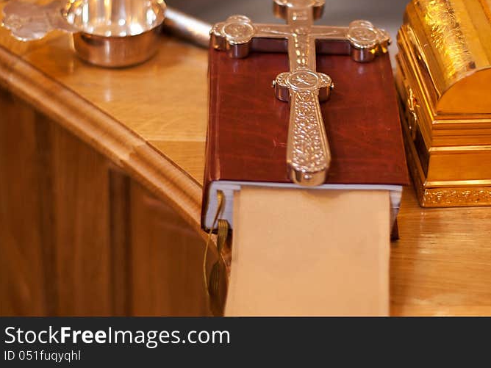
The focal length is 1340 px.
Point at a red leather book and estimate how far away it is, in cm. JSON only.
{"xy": [267, 125], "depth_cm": 86.8}
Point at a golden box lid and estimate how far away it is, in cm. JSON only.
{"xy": [470, 52], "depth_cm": 85.4}
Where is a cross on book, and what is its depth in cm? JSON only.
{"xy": [301, 70], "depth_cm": 89.4}
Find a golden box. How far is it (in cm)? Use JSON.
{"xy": [469, 98], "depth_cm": 85.7}
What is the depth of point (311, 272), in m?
0.825
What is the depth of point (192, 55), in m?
1.083
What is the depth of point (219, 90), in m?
0.892
